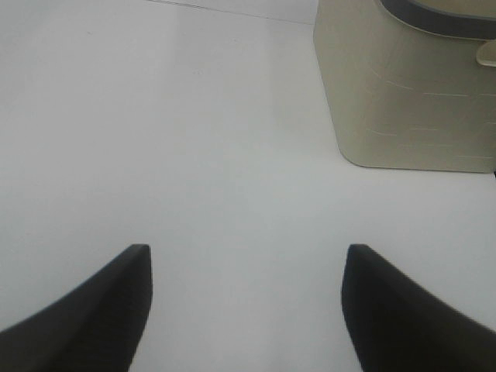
The left/right displacement of the beige container at [412, 96] relative to the tool tip is 6.8 inches to the right.
Projected onto the approach axis, the distance from the fingertips to the beige container at [412, 96] comes to 11.6 inches.
